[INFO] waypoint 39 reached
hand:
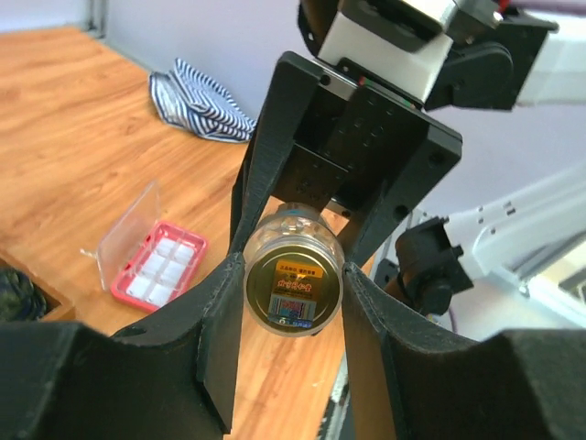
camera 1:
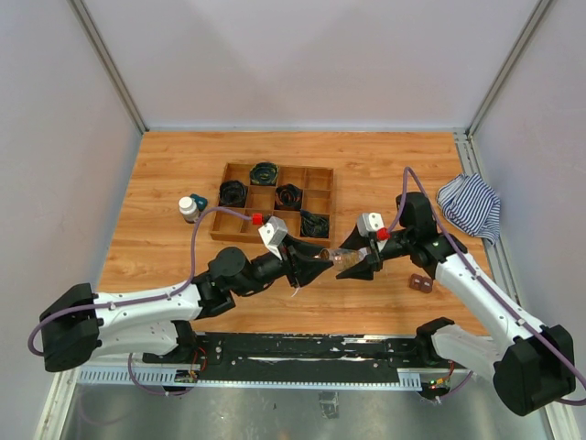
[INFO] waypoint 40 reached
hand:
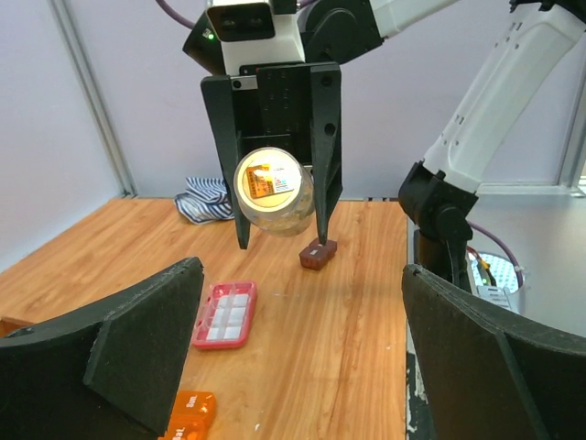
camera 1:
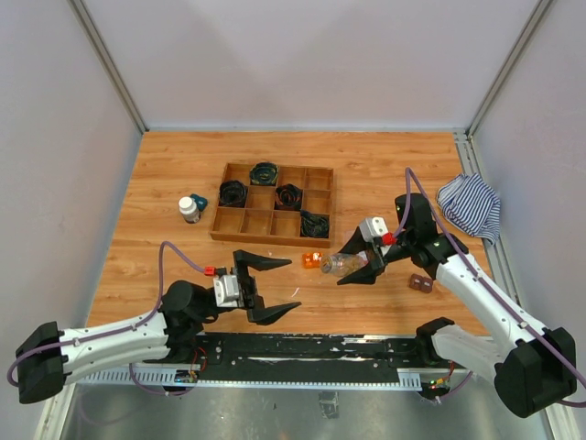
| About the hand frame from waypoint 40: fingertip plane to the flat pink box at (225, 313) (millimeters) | 130 |
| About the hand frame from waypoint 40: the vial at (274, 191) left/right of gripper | left |
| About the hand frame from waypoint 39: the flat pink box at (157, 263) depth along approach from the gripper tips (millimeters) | 135 |
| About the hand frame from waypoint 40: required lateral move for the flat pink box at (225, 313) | left |
